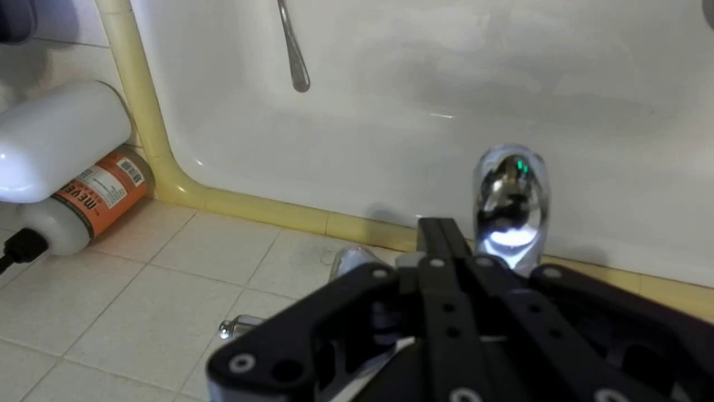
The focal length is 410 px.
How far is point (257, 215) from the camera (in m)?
0.47
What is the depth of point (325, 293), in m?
0.11
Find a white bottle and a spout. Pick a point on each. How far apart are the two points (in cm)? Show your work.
White bottle: at (63, 129), depth ≈ 37.5 cm
Spout: at (511, 188), depth ≈ 15.2 cm
Gap in the image plane ≈ 33.4 cm
Depth gap = 37.5 - 15.2 = 22.3 cm
Distance = √(gap in the image plane² + depth gap²) = √(33.4² + 22.3²) = 40.2 cm
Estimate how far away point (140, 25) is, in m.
0.39
